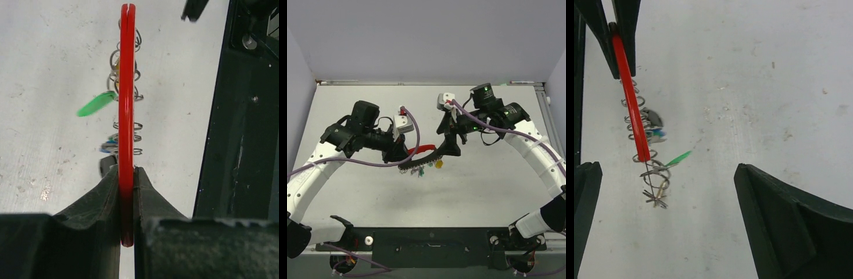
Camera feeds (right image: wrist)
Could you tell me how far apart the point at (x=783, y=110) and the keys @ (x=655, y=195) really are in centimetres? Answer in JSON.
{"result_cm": 25.1}
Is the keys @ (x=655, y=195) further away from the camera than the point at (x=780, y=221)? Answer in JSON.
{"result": true}
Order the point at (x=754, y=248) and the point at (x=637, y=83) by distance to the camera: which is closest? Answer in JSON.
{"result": "point at (x=754, y=248)"}
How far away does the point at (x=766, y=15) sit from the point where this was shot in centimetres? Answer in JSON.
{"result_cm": 47.4}
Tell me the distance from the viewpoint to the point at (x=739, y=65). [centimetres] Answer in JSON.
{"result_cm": 45.2}
